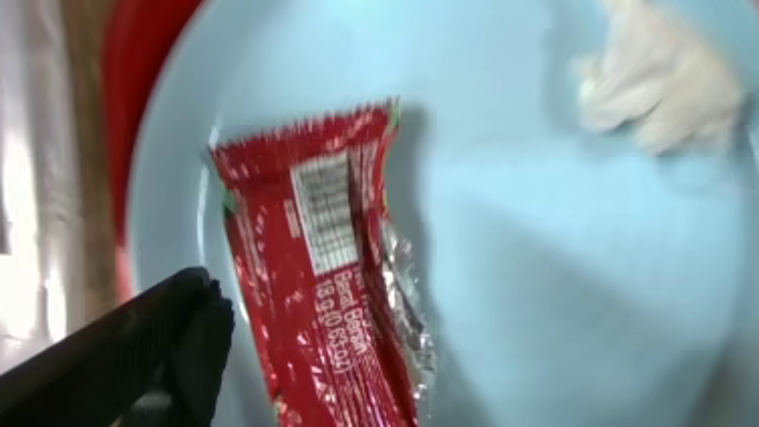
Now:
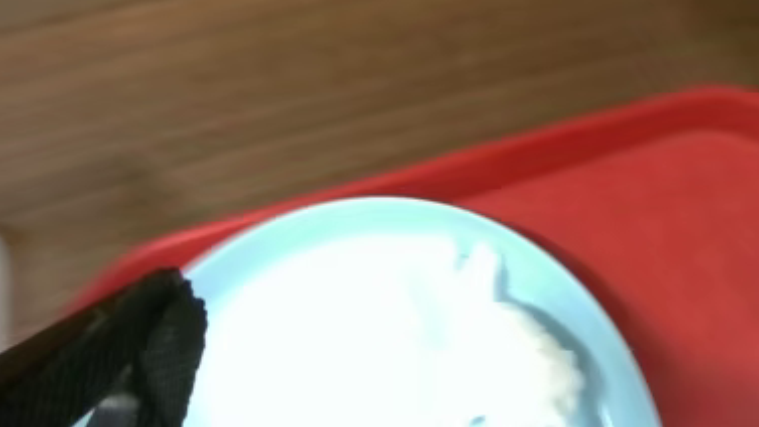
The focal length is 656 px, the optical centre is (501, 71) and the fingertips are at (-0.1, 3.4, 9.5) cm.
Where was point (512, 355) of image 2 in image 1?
[664, 61]
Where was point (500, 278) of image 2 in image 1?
out of view
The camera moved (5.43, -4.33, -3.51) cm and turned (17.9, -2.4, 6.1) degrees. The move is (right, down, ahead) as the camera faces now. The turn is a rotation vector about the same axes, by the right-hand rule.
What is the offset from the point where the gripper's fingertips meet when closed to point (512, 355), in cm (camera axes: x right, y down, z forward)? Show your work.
Same point in image 1: (664, 61)
Lens distortion: small
Corrected for the turn = (664, 61) rotated by (-17.9, 2.4, -6.1) degrees = (710, 252)
Parallax in x = 710 − 512 = 198 px
Pixels from centre = 710 − 501 = 209 px
Depth = (focal length × move right − pixels from centre × move ahead) / parallax = (656 × 5.43 − 209 × (-3.51)) / 198 = (3562.08 − (-733.59)) / 198 = 4295.67 / 198 = 21.7 cm
Right of the camera = (x − centre x) × depth / focal length = (512 − 501) × 21.7 / 656 = 0.4 cm
Down from the camera = (y − centre y) × depth / focal length = (355 − 71) × 21.7 / 656 = 9.4 cm
Offset = (right, down, depth) − fingertips = (0.4, 9.4, 21.7) − (-0.1, 3.4, 9.5) = (0.5, 6.0, 12.2) cm
Between the fingers? no
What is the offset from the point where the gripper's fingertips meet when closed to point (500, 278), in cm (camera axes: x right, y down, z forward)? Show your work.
Same point in image 1: out of view, so can't triangulate
Depth by eye ≈ 23.1 cm
Right of the camera = (x − centre x) × depth / focal length = (500 − 501) × 23.1 / 656 = 0.0 cm
Down from the camera = (y − centre y) × depth / focal length = (278 − 71) × 23.1 / 656 = 7.3 cm
Offset = (right, down, depth) − fingertips = (0.0, 7.3, 23.1) − (-0.1, 3.4, 9.5) = (0.1, 3.9, 13.6) cm
Between the fingers? no
